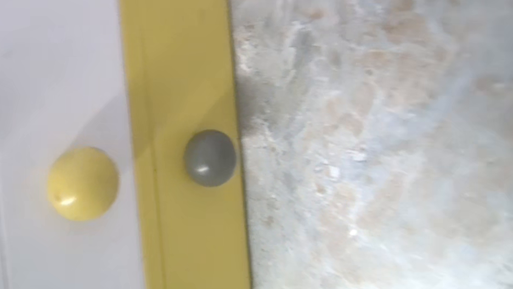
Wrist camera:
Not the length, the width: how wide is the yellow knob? 0.029m
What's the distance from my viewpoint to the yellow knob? 0.154m
